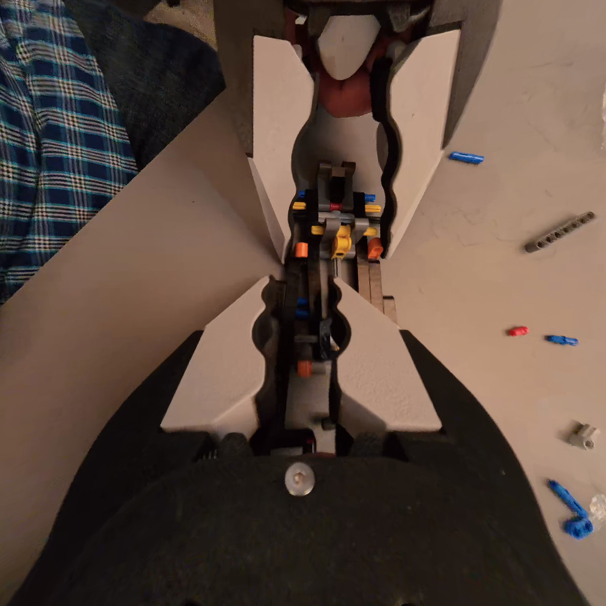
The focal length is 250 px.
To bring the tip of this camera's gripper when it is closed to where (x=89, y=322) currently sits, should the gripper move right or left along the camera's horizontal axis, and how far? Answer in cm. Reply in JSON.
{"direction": "left", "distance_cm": 13.1}

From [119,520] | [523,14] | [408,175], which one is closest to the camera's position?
[119,520]

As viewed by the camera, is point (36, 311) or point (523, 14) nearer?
point (36, 311)

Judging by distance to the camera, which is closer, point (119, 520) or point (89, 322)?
point (119, 520)

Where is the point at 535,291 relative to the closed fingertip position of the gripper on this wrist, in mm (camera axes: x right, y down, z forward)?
(164, 7, 28)

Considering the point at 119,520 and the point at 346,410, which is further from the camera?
the point at 346,410

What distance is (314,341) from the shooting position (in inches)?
5.75

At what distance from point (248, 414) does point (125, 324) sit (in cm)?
13.1

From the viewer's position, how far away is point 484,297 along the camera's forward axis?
0.580ft

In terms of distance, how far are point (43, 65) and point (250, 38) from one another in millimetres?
167

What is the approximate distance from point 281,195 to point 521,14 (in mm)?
299

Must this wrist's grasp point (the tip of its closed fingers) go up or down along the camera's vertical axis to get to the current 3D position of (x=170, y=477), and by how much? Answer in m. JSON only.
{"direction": "down", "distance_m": 0.049}

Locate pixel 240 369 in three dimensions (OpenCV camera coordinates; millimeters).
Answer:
(-19, 20, 77)

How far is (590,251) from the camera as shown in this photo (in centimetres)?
18.8

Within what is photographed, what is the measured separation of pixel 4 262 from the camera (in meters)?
0.152

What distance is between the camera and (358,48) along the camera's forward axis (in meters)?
0.114

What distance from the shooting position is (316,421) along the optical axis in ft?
0.509

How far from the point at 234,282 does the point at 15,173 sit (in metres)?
0.139

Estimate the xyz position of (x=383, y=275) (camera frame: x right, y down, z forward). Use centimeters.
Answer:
(5.5, -1.9, 17.5)

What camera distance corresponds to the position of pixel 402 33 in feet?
0.356

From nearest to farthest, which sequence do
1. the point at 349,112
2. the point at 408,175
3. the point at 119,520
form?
1. the point at 119,520
2. the point at 408,175
3. the point at 349,112

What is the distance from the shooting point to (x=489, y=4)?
3.61 inches

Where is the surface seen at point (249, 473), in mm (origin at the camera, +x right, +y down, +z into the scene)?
(-11, 34, 50)

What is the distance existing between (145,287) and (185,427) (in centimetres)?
12.9

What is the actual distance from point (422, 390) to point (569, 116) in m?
0.291

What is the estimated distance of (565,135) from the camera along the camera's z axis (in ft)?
0.673

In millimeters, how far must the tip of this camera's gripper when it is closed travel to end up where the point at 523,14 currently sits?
316
